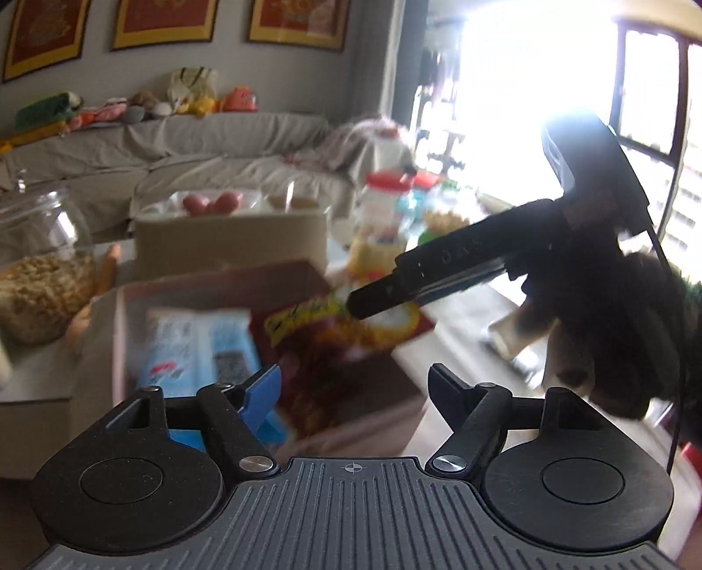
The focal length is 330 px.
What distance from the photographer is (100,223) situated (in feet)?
3.528

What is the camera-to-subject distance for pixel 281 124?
1807 millimetres

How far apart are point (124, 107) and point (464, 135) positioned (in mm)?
3075

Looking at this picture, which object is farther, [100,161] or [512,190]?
[512,190]

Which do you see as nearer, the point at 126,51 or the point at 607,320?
the point at 607,320

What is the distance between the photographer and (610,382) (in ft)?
0.427

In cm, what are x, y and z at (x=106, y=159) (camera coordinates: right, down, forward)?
(-141.4, -74.9, 138.1)

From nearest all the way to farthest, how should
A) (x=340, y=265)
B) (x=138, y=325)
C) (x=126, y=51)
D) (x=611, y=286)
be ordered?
(x=611, y=286) → (x=138, y=325) → (x=340, y=265) → (x=126, y=51)

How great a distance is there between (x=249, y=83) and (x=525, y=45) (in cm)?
249.0

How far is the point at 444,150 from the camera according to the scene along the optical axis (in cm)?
340.5

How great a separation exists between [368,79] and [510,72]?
1636 mm

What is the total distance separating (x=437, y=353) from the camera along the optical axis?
346mm

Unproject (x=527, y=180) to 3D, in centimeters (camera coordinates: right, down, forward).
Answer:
(164.6, -102.0, 264.2)

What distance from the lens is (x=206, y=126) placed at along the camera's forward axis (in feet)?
5.276

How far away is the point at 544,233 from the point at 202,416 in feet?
0.501

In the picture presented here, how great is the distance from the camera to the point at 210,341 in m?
0.218

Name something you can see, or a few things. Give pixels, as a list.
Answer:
- tall dark-framed window (548, 79)
- gold-framed red wall pictures (166, 22)

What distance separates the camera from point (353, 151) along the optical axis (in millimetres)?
1536
